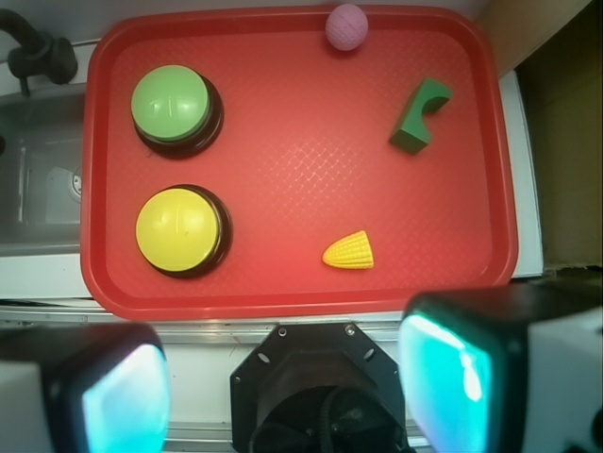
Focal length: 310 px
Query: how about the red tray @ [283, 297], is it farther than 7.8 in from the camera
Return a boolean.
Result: True
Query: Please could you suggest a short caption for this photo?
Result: Toys and dome buttons on a red tray
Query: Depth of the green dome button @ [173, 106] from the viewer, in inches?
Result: 10.7
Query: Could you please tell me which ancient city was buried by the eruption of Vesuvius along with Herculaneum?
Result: Pompeii
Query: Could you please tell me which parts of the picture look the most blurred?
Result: The glowing gripper fingers in the foreground
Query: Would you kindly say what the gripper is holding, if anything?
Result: Nothing; it's empty
